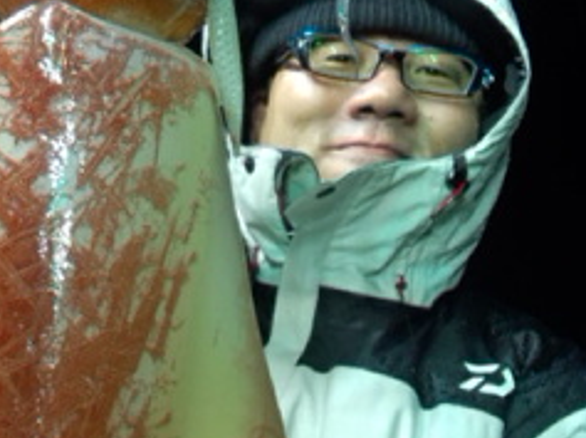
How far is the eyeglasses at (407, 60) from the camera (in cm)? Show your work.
Opposite edges: (287, 50), (495, 81)
Physical span ≈ 15.4 cm
Span in the image = √((495 - 287)² + (81 - 50)²) = 210 px
Focal length ≈ 1170 px
Depth = focal length · physical span / span in the image = 1170 · 15.4 / 210 = 85.8 cm
